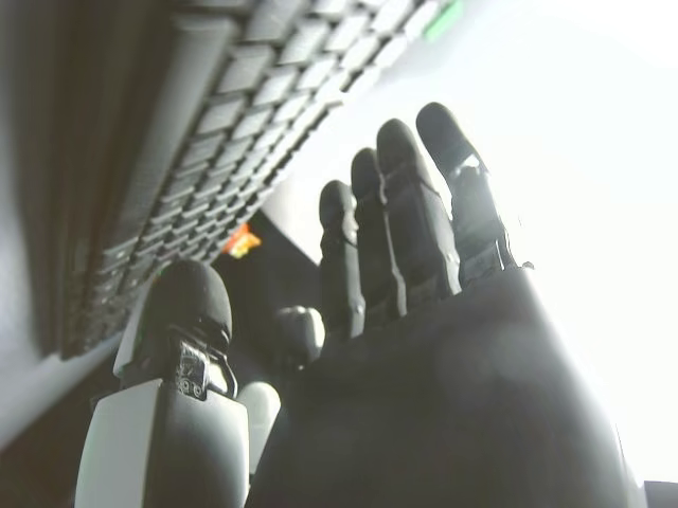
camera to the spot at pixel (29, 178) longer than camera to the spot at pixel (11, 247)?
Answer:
no
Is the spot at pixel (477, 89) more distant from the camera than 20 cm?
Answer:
yes
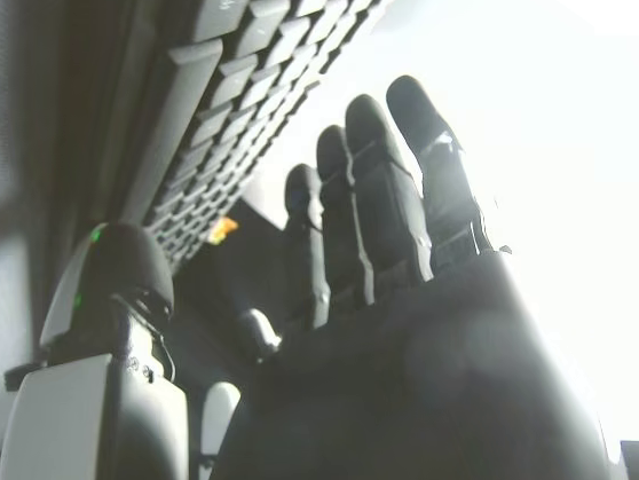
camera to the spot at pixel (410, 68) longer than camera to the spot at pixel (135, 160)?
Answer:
yes
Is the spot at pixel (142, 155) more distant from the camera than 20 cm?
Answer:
no
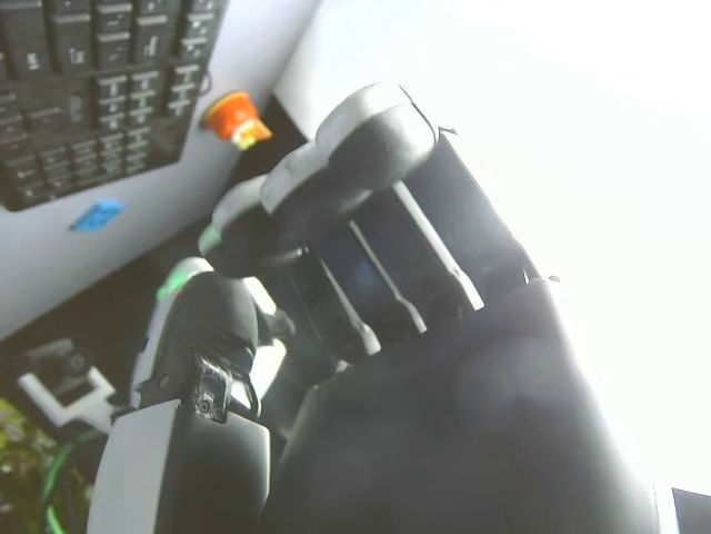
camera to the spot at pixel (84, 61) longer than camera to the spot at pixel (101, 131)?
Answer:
no
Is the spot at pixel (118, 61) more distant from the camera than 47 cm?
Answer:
no
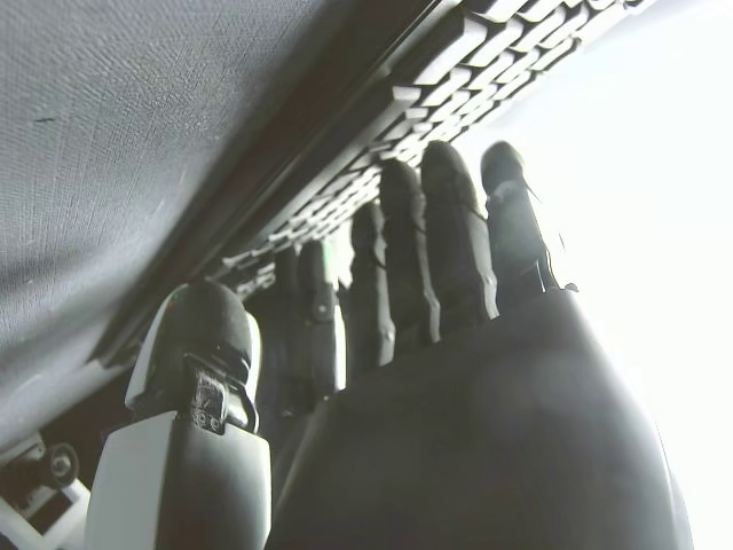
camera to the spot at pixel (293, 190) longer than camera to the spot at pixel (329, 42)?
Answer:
yes
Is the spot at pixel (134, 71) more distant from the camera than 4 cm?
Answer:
yes
